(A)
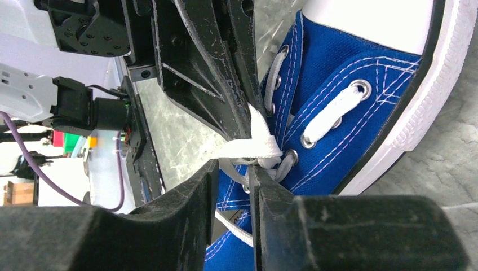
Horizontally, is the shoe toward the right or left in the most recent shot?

right

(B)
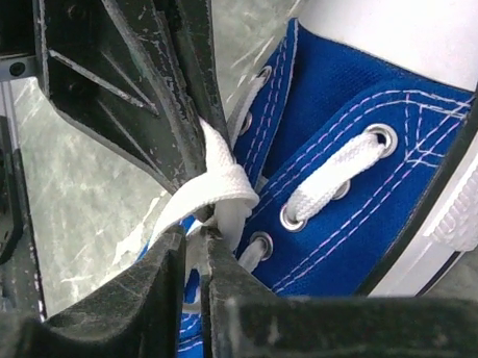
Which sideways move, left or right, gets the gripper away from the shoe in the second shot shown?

left

